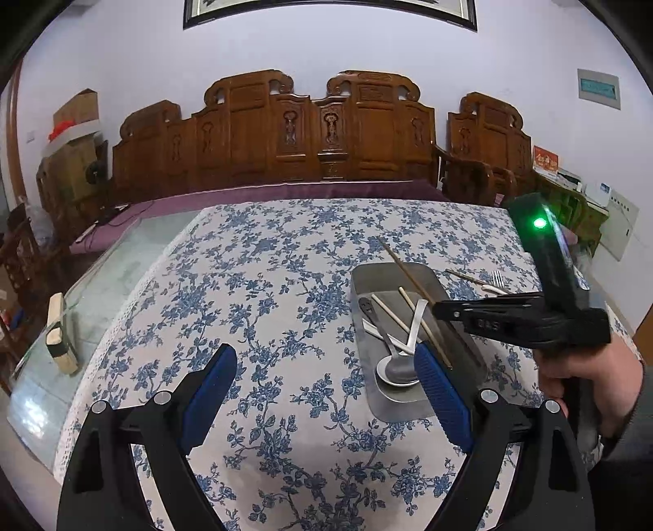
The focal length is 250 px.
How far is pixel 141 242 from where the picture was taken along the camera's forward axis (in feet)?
1.82

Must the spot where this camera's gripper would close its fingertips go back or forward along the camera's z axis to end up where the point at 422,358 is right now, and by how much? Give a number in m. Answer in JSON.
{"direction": "back", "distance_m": 0.020}

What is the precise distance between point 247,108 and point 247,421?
1.44 m

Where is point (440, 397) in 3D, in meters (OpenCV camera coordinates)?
(0.046, 0.048, 0.085)

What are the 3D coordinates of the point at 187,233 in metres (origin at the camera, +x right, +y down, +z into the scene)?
(-0.356, -0.113, 0.566)

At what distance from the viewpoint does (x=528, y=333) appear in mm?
118

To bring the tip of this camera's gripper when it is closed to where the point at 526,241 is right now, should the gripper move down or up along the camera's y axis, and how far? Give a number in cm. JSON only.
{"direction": "up", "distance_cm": 5.9}

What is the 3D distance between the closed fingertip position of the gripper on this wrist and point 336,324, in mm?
209

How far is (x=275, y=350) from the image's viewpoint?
30.1 centimetres

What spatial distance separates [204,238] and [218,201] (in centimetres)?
64.5

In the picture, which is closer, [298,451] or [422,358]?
[422,358]

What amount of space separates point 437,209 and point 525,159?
1301mm

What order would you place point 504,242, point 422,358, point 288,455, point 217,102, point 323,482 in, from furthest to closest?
point 217,102 > point 504,242 > point 288,455 > point 323,482 > point 422,358

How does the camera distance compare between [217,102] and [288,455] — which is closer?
[288,455]

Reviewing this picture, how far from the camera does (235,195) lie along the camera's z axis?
1130mm

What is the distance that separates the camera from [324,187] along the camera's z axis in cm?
115.5

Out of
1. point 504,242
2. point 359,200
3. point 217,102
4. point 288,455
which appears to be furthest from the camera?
point 217,102

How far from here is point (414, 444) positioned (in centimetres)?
20.0

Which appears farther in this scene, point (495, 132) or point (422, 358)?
point (495, 132)

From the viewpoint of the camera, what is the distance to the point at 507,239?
54.3 centimetres

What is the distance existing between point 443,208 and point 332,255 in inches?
17.02

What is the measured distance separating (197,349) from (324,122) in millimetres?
1282

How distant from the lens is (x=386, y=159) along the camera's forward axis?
4.065 feet

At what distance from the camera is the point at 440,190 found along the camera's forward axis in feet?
3.83

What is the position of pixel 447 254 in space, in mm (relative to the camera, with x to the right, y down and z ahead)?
(252, -48, 476)

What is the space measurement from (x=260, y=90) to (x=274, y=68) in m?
0.16

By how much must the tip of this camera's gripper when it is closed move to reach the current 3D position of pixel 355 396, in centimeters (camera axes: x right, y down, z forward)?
(3.2, 9.4, 12.0)
